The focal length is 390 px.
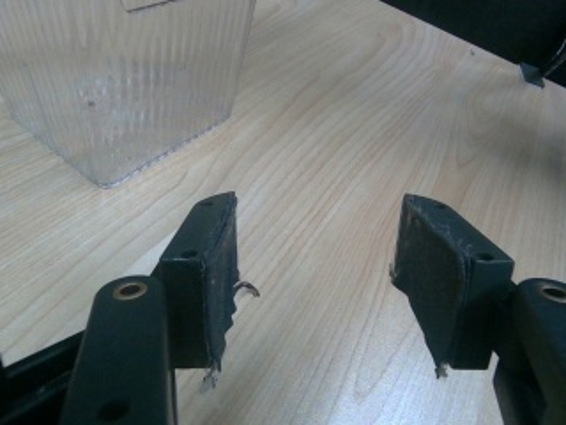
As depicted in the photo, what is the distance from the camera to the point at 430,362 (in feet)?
0.553

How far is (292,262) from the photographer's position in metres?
0.187

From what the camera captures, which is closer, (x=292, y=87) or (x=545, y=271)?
(x=545, y=271)

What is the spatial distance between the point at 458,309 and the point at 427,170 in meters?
0.199

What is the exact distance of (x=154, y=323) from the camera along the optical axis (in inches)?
2.47

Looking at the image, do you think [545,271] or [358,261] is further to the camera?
[545,271]

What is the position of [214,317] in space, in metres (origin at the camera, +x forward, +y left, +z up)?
(0.081, 0.014, -0.022)

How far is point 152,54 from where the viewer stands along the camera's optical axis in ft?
0.526

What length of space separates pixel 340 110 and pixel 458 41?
252 mm

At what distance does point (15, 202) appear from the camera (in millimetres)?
176

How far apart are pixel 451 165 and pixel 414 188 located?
0.047 meters

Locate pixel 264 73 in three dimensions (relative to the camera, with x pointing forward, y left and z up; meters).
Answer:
(0.294, 0.014, 0.106)

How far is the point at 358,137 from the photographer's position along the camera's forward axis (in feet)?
0.877

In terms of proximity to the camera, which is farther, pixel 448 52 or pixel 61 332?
pixel 448 52

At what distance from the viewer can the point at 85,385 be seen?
51mm

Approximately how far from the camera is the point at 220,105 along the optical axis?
0.230 metres

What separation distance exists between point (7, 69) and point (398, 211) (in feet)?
0.694
